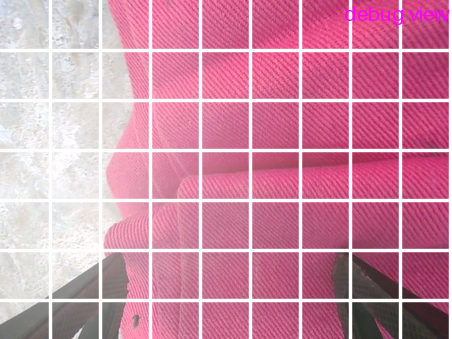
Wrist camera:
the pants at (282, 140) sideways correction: 1.8 centimetres to the right
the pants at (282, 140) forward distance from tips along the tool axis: 2.0 centimetres
